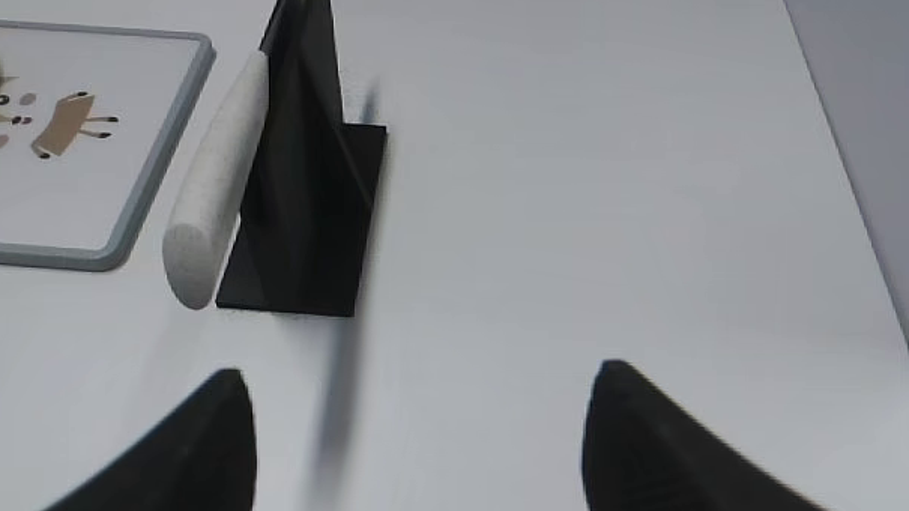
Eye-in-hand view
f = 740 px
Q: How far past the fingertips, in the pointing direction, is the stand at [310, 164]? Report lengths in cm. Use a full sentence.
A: The stand at [310, 164] lies ahead of the gripper tips, along the gripper axis, by 29.3 centimeters.
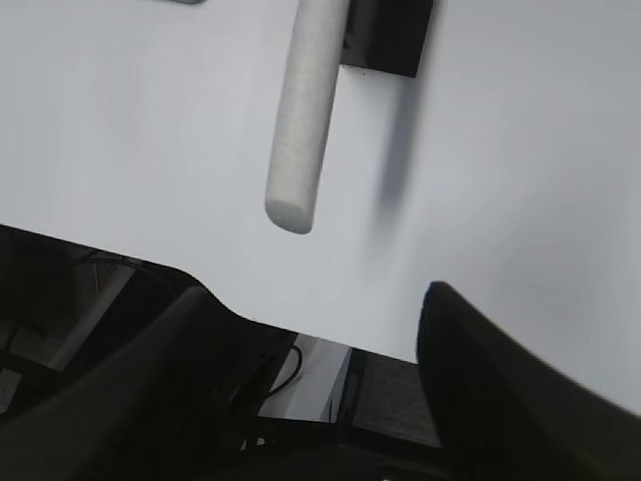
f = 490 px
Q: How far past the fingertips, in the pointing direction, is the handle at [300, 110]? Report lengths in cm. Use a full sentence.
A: The handle at [300, 110] lies ahead of the gripper tips, along the gripper axis, by 7.8 centimeters.
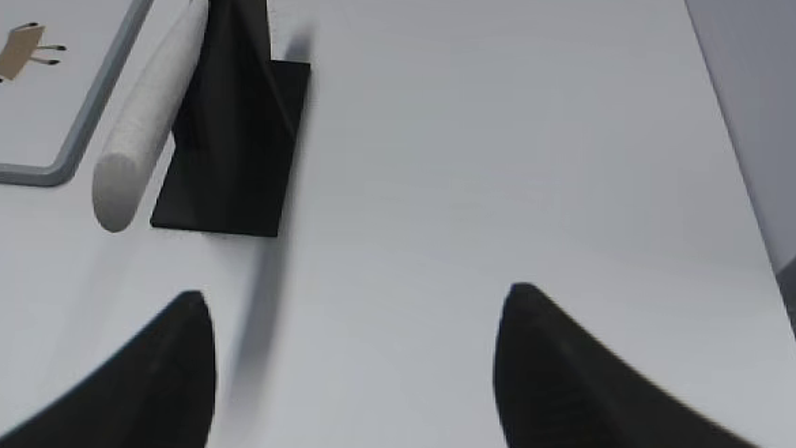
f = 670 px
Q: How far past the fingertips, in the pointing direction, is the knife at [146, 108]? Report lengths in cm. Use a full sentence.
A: The knife at [146, 108] lies ahead of the gripper tips, along the gripper axis, by 16.7 centimeters.
